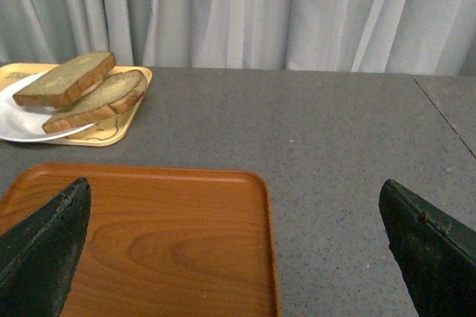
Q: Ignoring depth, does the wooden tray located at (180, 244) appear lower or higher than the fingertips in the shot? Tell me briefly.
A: In the shot, the wooden tray located at (180, 244) appears lower than the fingertips.
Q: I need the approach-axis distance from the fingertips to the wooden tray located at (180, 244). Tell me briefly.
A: 164 millimetres forward.
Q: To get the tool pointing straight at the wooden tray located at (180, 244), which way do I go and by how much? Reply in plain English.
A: 35 millimetres left and 228 millimetres down to line up with the wooden tray located at (180, 244).
